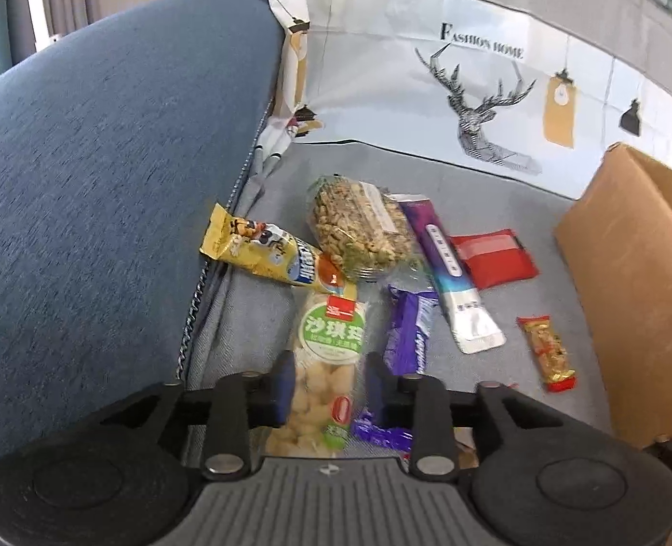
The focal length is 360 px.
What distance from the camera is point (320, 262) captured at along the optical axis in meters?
0.241

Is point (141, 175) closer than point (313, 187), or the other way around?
point (141, 175)

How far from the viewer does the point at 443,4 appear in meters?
0.383

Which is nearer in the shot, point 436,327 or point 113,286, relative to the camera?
point 113,286

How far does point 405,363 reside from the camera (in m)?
0.202

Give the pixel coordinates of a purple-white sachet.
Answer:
[453, 274]

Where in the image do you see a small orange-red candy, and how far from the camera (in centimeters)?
(547, 354), 23.3 centimeters

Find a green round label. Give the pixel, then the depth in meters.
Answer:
(329, 356), 0.194 meters

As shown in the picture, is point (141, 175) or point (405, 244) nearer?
point (141, 175)

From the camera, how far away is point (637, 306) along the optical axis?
0.685 ft

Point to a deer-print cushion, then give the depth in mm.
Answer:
[477, 96], 438 mm

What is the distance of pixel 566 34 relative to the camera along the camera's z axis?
381 millimetres

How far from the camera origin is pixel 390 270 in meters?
0.257

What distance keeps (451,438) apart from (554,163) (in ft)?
1.684

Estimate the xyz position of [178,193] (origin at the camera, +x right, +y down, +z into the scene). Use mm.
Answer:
(-76, -38, 159)

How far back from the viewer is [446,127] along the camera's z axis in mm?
444

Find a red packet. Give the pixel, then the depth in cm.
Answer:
(494, 257), 29.2 cm

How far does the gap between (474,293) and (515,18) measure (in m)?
0.439

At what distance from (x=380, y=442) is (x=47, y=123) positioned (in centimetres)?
22.1

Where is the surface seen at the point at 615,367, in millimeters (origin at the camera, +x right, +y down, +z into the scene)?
(232, 77, 222)

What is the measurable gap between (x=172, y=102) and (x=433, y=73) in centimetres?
39.2

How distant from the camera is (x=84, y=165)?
101mm

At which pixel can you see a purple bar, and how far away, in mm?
(412, 332), 217 mm
